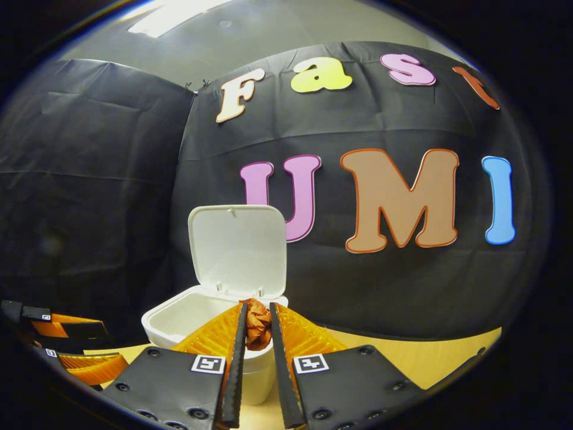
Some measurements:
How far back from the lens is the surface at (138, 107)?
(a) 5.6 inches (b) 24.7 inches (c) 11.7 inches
b
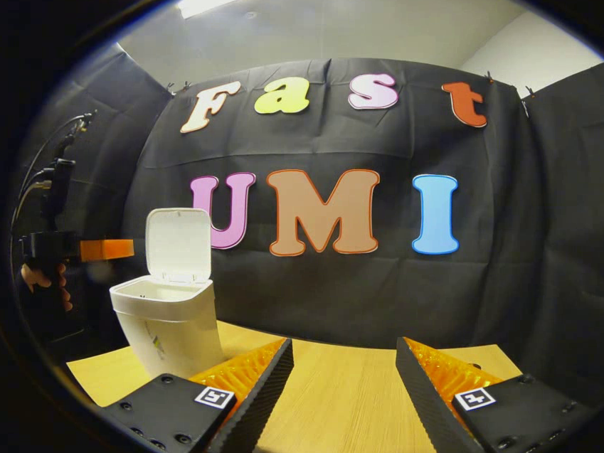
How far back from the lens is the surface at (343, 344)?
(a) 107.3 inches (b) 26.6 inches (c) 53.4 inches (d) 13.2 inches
b
